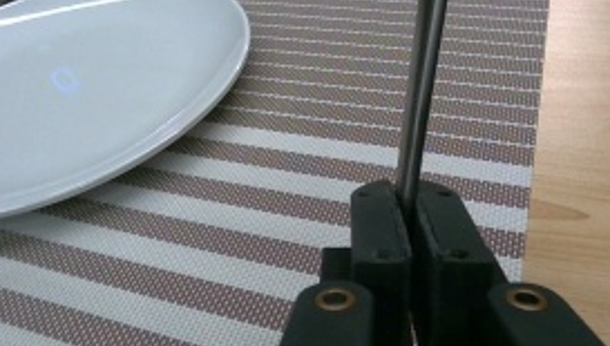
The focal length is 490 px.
Point to a white plate, then give the depth in cm. Not visible? Then just say skip.
[43, 83], 28.6 centimetres

Which of the spot at pixel [68, 77] or the spot at pixel [468, 231] is the shorter distance from the camera?
spot at pixel [468, 231]

Based on this photo, what's the distance between the spot at pixel [318, 340] and the spot at pixel [43, 282], in cm?
16.1

